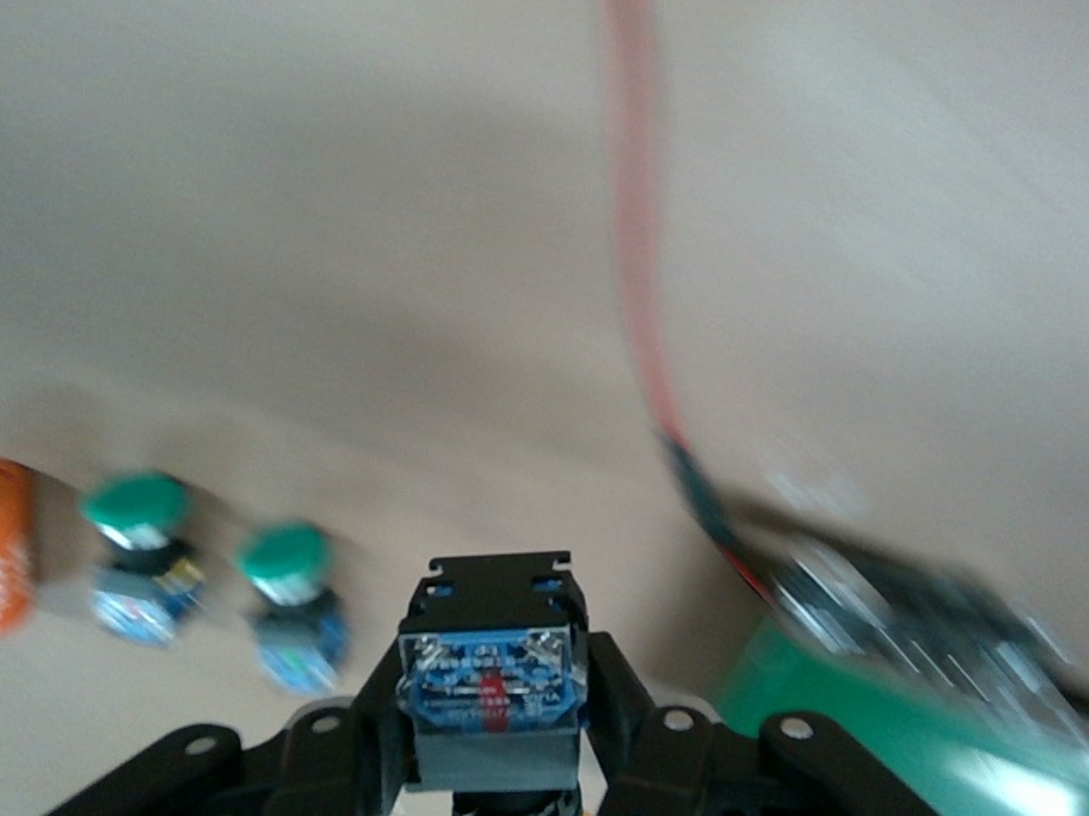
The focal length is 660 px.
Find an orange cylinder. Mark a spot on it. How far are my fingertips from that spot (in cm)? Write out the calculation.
Where the fingertips would meet: pixel (508, 664), depth: about 16.4 cm
Orange cylinder: pixel (17, 585), depth: about 32.1 cm
Forward = object depth - fingertip depth = 32.1 - 16.4 = 15.7 cm
Right of the fingertips: about -25.1 cm
Down from the fingertips: about 2.1 cm
Total distance = sqrt(forward^2 + right^2 + down^2) = sqrt(15.7^2 + (-25.1)^2 + 2.1^2) = 29.7 cm
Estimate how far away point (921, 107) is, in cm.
22.5
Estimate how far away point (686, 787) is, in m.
0.093
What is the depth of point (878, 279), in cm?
24.8
